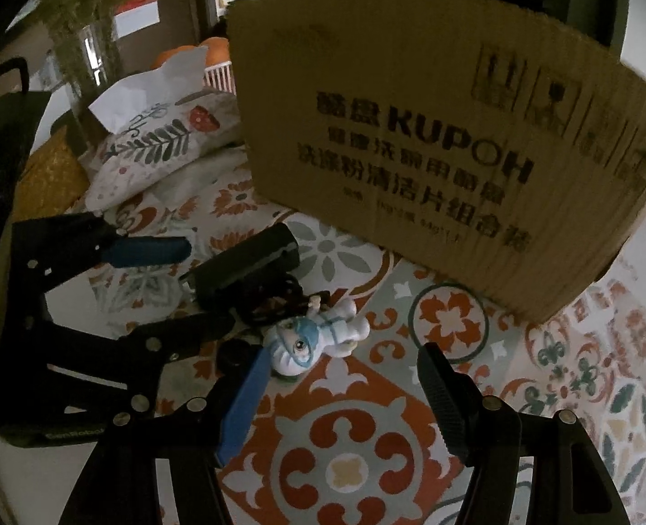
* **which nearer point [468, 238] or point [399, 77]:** point [399, 77]
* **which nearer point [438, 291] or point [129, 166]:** point [438, 291]
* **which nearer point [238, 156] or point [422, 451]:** point [422, 451]
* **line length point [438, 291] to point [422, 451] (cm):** 9
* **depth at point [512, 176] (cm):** 9
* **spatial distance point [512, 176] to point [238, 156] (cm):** 25
